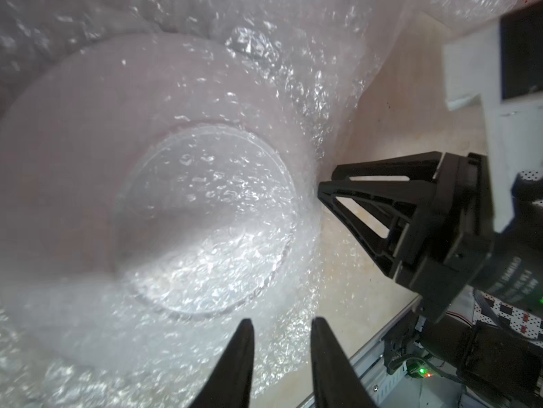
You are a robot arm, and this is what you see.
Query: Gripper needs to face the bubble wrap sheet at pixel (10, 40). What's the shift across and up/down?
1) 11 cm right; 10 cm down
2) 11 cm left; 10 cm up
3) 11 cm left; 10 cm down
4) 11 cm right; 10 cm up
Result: 2
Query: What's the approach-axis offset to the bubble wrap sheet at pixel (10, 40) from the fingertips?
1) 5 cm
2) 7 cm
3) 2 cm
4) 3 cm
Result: 1
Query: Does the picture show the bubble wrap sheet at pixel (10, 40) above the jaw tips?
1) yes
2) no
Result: 1
